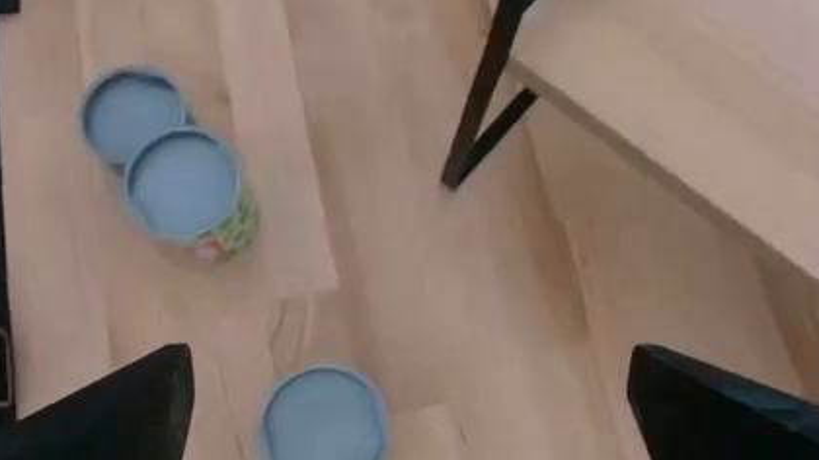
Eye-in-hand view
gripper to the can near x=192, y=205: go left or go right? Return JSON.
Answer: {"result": "left"}
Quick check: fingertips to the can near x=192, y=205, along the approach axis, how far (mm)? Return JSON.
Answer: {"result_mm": 236}
